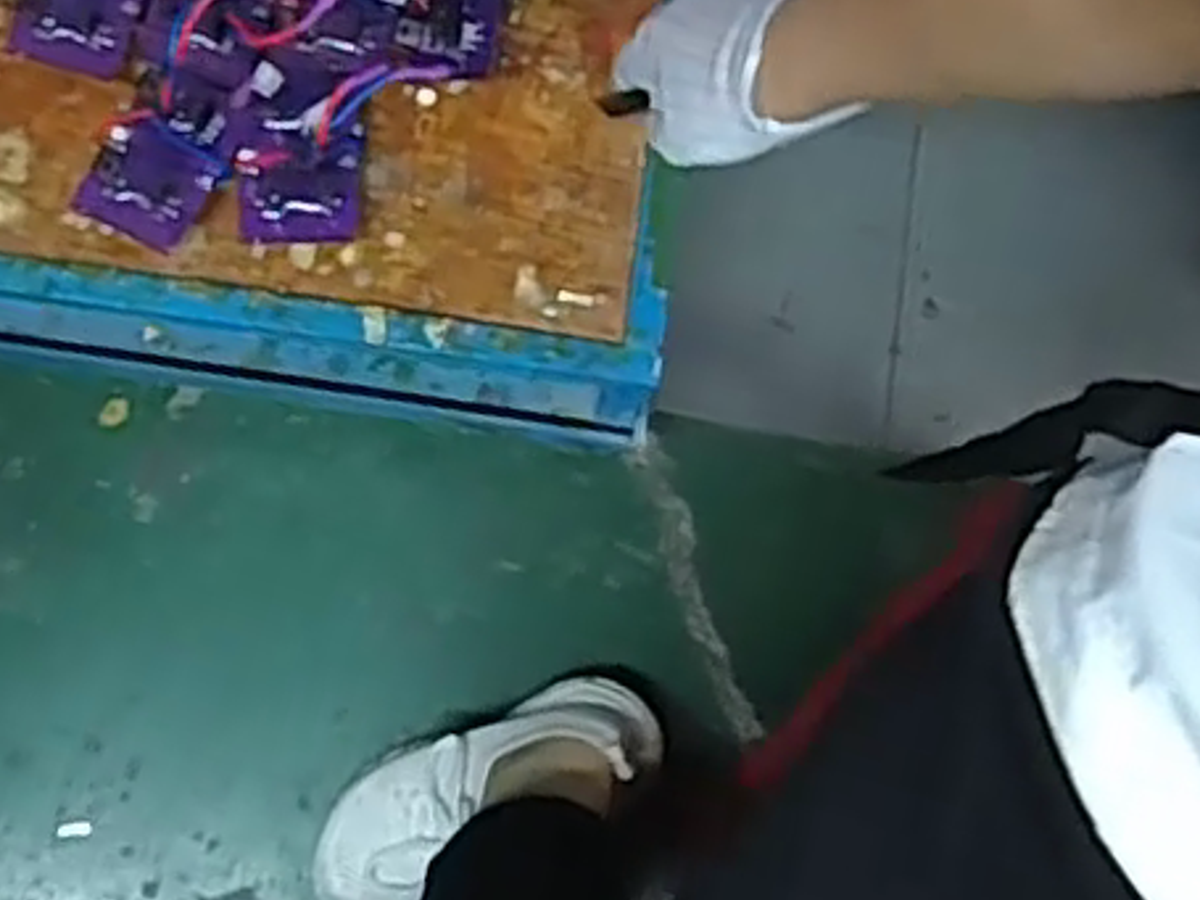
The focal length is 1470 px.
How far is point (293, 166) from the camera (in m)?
0.802
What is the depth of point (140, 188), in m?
0.799
